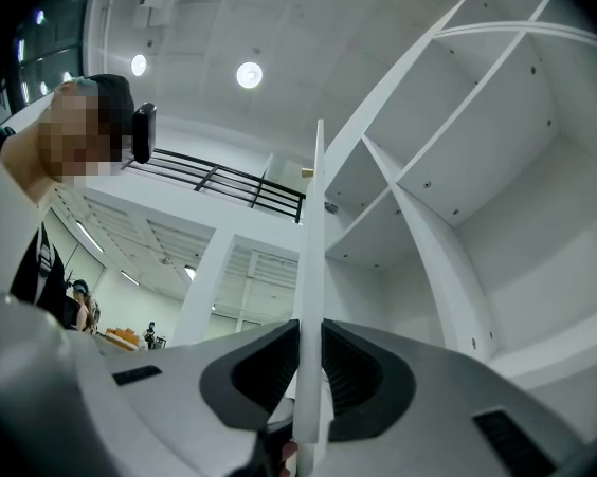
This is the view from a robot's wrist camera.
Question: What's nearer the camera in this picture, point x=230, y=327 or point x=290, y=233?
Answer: point x=290, y=233

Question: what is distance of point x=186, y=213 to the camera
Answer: ~5.4 feet

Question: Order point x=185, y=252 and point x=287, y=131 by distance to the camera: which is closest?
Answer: point x=185, y=252

